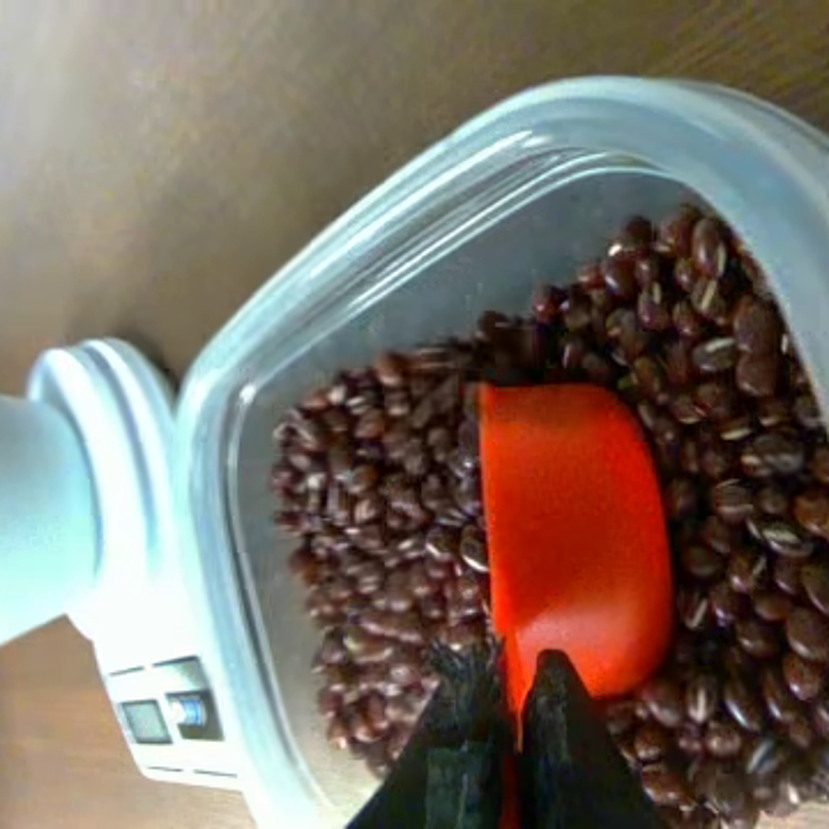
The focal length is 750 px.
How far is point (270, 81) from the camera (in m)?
0.27
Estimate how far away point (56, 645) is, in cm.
56.9
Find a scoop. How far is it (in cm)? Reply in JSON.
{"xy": [569, 487], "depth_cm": 11.5}
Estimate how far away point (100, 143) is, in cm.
38.9
